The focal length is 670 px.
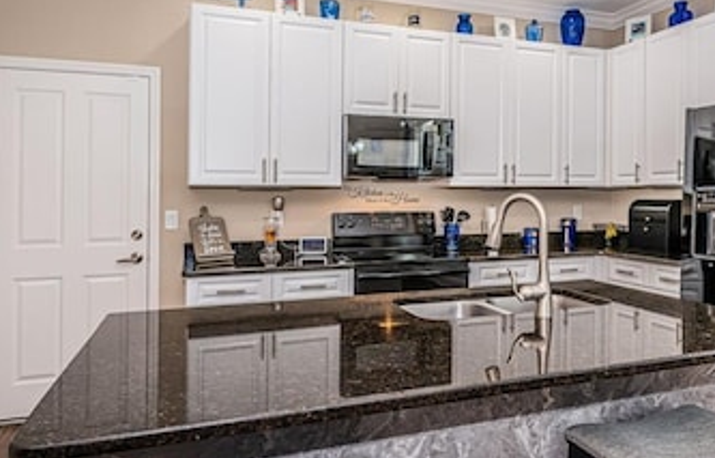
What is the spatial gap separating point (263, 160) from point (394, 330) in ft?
7.63

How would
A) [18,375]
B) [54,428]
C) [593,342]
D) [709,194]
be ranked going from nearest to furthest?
[54,428]
[593,342]
[709,194]
[18,375]

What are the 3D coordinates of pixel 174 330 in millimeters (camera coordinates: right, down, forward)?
(-502, 285, 1881)

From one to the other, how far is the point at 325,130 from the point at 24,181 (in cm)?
170

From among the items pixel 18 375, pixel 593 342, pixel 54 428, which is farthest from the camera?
pixel 18 375

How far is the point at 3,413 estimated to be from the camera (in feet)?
12.6

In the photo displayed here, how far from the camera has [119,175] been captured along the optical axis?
159 inches

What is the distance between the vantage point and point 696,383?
1896 mm

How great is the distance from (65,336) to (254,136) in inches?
62.3

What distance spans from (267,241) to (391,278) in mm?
844

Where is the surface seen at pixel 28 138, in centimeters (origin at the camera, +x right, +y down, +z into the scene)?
(-182, -49, 392)

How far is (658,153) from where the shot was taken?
4.30 metres

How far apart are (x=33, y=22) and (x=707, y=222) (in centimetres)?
377

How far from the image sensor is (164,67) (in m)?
4.15

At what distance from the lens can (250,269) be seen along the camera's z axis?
3.79 m

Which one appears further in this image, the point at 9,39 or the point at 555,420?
the point at 9,39

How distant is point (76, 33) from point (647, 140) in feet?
11.8

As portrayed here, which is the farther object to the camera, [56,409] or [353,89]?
[353,89]

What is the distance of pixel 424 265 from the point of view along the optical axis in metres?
4.03

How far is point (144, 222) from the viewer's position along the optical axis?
160 inches

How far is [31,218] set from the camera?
3.90 meters

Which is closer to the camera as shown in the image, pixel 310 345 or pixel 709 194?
pixel 310 345

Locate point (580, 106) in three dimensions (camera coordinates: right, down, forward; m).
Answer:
(1.59, -0.86, 4.69)
